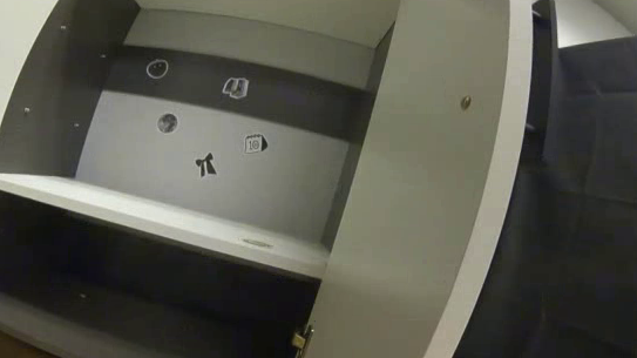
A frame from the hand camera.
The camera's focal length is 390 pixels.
**Question:** What's the straight distance from pixel (x=68, y=297) over to pixel (x=182, y=32) (millimeters)? A rough figure will do.
**Answer:** 599

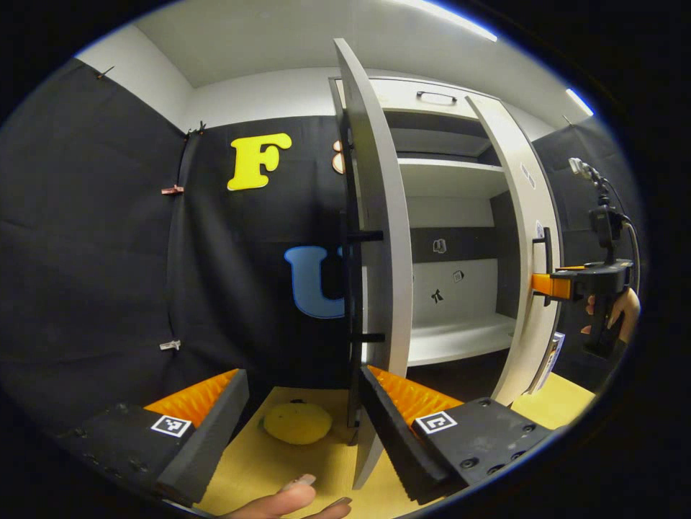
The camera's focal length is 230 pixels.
**Question:** What's the straight distance from pixel (x=196, y=215) over to pixel (x=340, y=205) (millimeters)? A rough figure will do.
**Answer:** 615

